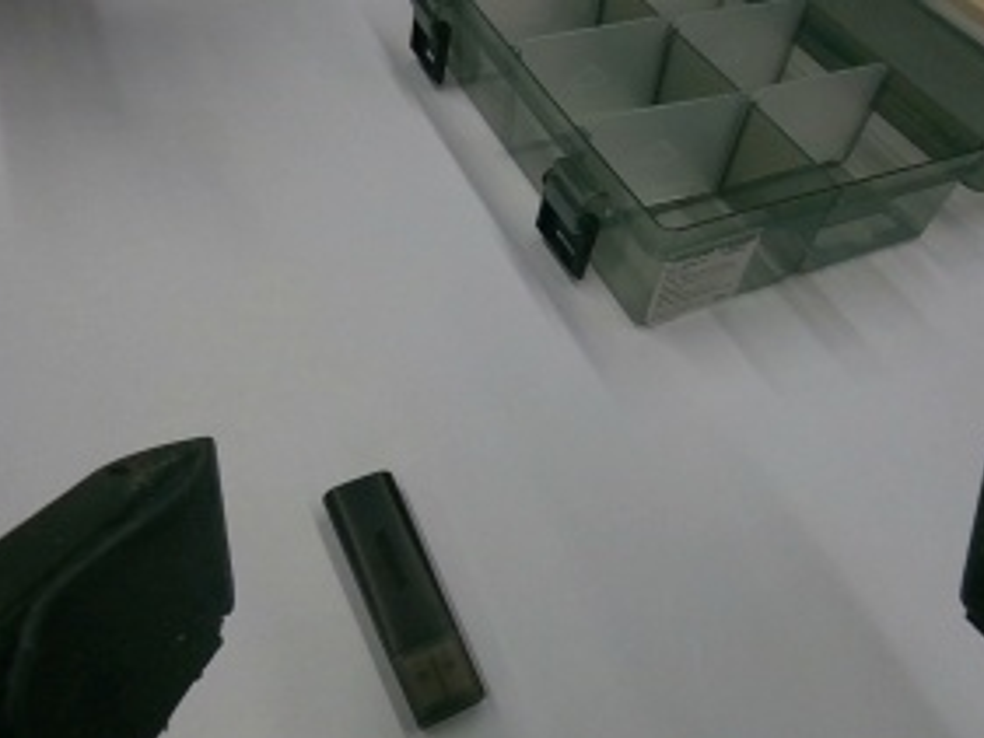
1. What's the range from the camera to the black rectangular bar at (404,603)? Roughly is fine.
about 18 centimetres
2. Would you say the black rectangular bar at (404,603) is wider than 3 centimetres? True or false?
false
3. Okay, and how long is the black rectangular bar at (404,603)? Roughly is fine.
about 6 centimetres
